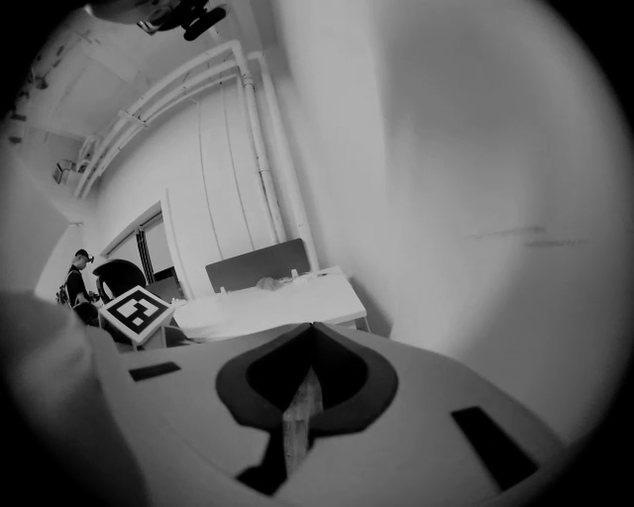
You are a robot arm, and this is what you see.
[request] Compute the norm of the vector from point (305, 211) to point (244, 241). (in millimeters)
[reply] The real-world distance between point (305, 211) and point (244, 241) is approximately 543 mm.
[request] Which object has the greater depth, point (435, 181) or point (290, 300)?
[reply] Between point (435, 181) and point (290, 300), the more distant from the lens is point (290, 300).
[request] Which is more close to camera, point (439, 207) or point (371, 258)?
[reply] Checking point (439, 207) against point (371, 258), the one with less depth is point (439, 207).
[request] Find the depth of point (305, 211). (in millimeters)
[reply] Looking through the camera, point (305, 211) is about 1037 mm away.
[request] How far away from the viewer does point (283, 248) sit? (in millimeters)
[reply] Point (283, 248) lies at roughly 993 mm from the camera.
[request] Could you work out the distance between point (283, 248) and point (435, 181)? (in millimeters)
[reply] In the real scene, point (283, 248) and point (435, 181) are separated by 902 mm, point to point.
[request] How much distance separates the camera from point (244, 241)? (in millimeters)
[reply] Along the camera's viewing axis, point (244, 241) is 1116 mm out.
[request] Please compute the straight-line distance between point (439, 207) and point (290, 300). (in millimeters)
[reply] Point (439, 207) and point (290, 300) are 645 mm apart.
